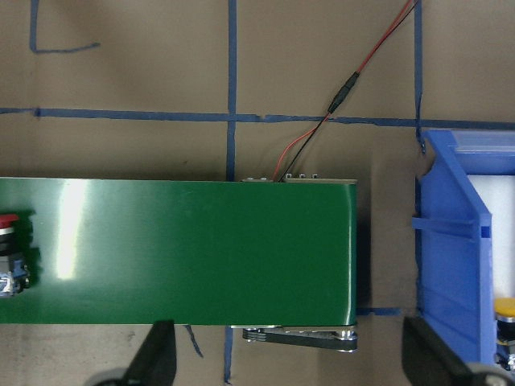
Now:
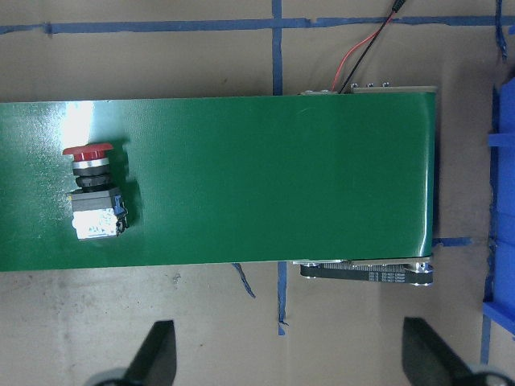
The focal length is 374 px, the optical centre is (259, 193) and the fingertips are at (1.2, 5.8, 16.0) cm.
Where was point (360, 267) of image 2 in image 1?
[293, 332]
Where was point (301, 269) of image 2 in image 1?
[243, 333]
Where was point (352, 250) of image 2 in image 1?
[283, 317]
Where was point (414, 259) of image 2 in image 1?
[339, 327]
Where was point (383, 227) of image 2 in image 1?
[312, 297]
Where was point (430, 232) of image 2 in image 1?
[354, 303]
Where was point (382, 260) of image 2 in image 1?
[311, 327]
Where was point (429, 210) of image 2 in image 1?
[353, 284]
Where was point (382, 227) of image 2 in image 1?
[311, 298]
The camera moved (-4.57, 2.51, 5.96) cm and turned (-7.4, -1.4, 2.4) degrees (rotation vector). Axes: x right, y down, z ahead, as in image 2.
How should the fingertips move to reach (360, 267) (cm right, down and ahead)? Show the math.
Match in image 1: (293, 332)
Lens distortion: small
With the camera's turn undone = (293, 332) rotated by (7.4, 1.4, -2.4) degrees = (305, 278)
Disparity in x = 305 - 360 = -55 px
Pixels from centre = 305 - 259 = 46 px
Depth = (focal length * move right - pixels from centre * move ahead) / disparity = (374 * (-4.57) - 46 * 5.96) / (-55) = (-1709.18 - 274.16) / (-55) = -1983.34 / (-55) = 36.1 cm
Right of the camera = (x - centre x) * depth / focal length = (360 - 259) * 36.1 / 374 = 9.7 cm
Down from the camera = (y - centre y) * depth / focal length = (267 - 193) * 36.1 / 374 = 7.1 cm
From the fingertips = (right, down, depth) - fingertips = (9.7, 7.1, 36.1) - (1.2, 5.8, 16.0) = (8.5, 1.3, 20.1) cm
Would closing now pinch that exact spot? no
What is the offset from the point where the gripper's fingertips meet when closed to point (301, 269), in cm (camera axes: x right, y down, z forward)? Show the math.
Match in image 1: (243, 333)
Lens distortion: small
With the camera's turn undone = (243, 333) rotated by (7.4, 1.4, -2.4) degrees = (257, 280)
Disparity in x = 257 - 301 = -44 px
Pixels from centre = 257 - 259 = -2 px
Depth = (focal length * move right - pixels from centre * move ahead) / disparity = (374 * (-4.57) - (-2) * 5.96) / (-44) = (-1709.18 - (-11.92)) / (-44) = -1697.26 / (-44) = 38.6 cm
Right of the camera = (x - centre x) * depth / focal length = (301 - 259) * 38.6 / 374 = 4.3 cm
Down from the camera = (y - centre y) * depth / focal length = (269 - 193) * 38.6 / 374 = 7.8 cm
From the fingertips = (right, down, depth) - fingertips = (4.3, 7.8, 38.6) - (1.2, 5.8, 16.0) = (3.1, 2.0, 22.6) cm
Would closing now pinch that exact spot? no
